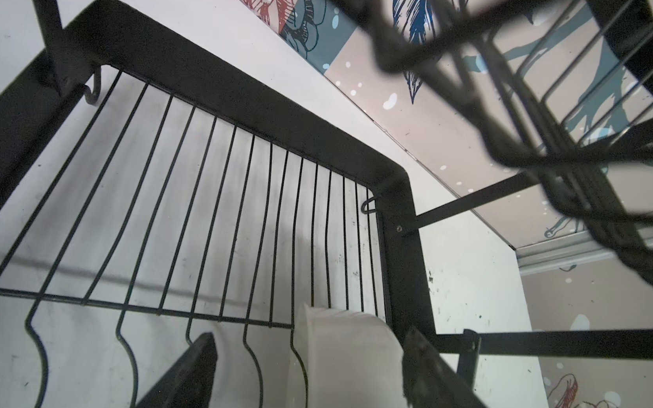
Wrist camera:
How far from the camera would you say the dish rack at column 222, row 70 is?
About 186 millimeters.

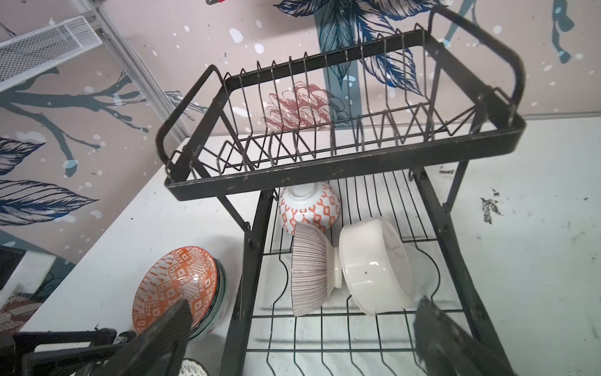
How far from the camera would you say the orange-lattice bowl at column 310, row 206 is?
About 364 millimeters.

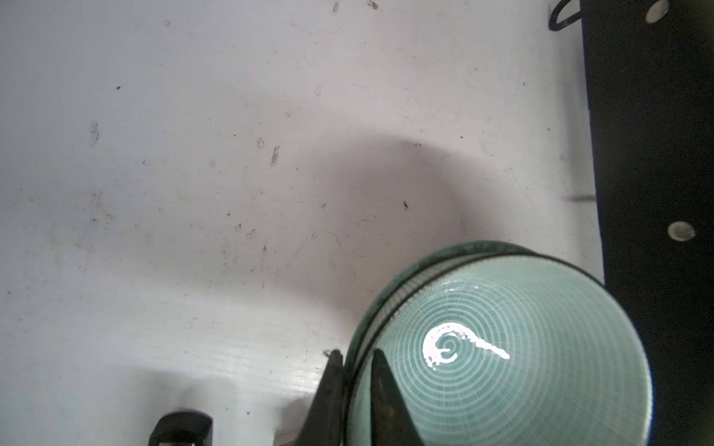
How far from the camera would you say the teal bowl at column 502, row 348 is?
About 129 millimeters.

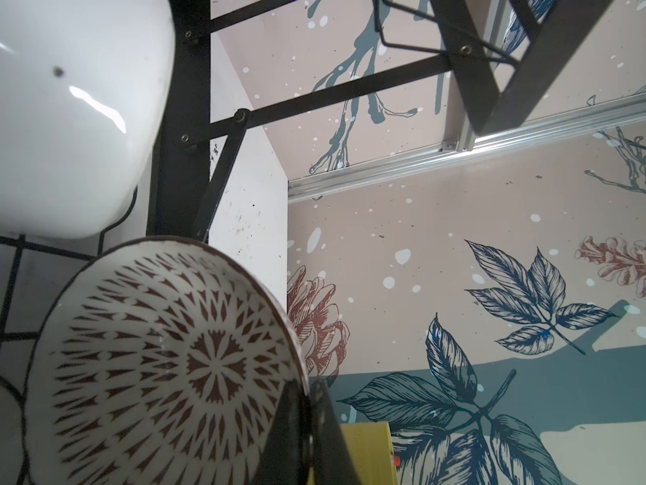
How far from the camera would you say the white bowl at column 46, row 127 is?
About 65 millimeters.

